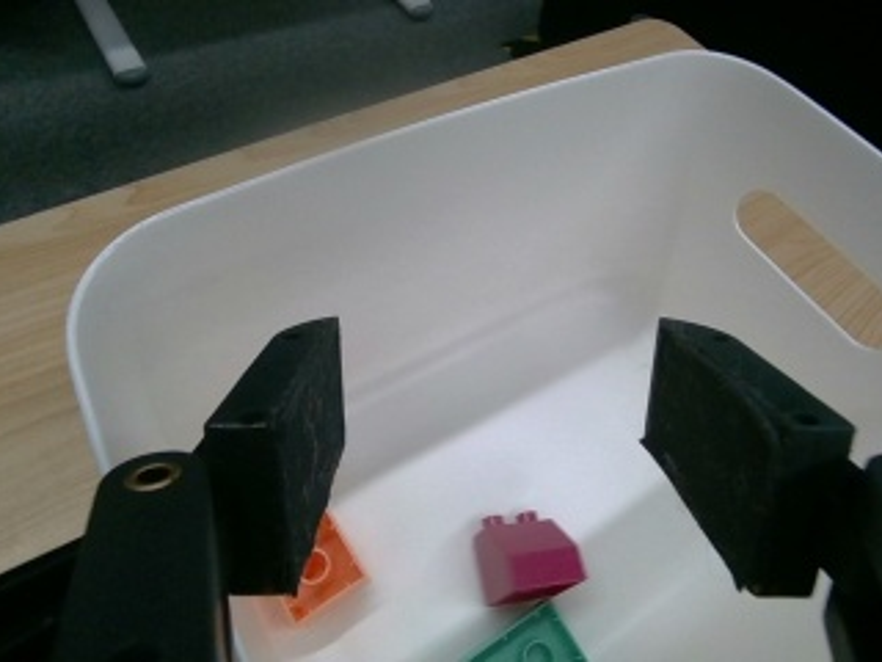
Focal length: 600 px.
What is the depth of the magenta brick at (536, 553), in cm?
25.8
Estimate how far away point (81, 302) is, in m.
0.14
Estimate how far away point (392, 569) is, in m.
0.25
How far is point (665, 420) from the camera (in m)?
0.10
